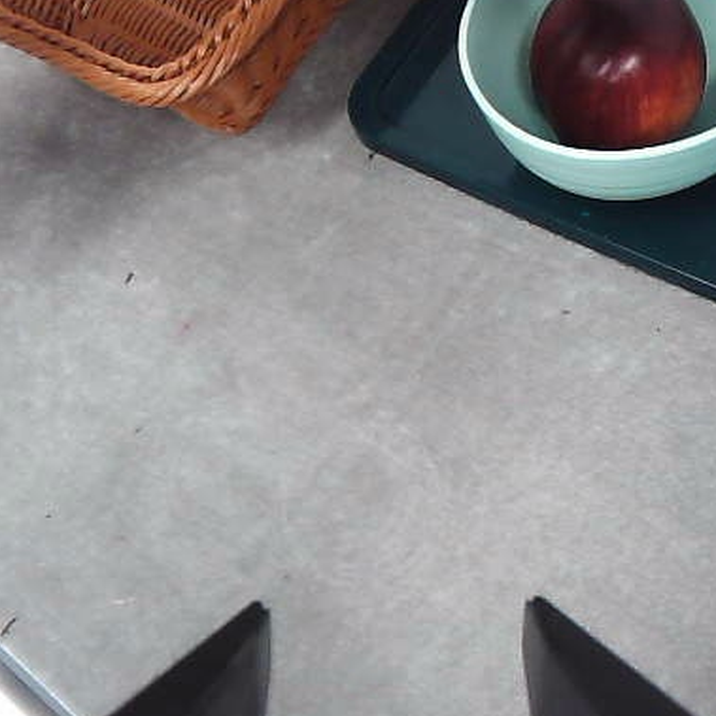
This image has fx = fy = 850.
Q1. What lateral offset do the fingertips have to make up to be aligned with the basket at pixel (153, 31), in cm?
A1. Something like 12.1 centimetres to the left.

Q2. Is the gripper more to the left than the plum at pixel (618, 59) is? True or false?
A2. True.

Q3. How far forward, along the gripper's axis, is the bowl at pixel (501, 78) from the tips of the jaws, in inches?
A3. About 9.5 inches.

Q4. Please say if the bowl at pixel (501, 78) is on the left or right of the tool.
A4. The bowl at pixel (501, 78)? right.

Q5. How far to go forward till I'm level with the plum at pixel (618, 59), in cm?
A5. 20.6 centimetres in the pointing direction.

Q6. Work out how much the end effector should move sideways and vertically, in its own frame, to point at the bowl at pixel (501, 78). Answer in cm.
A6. It's 4.0 centimetres to the right and 7.7 centimetres up in the gripper's frame.

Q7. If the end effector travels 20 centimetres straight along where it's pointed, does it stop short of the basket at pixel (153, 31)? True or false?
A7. True.

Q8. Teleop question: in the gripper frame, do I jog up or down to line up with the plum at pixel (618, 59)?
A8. In the gripper's own frame, pointing straight at the plum at pixel (618, 59) requires the gripper to move up.

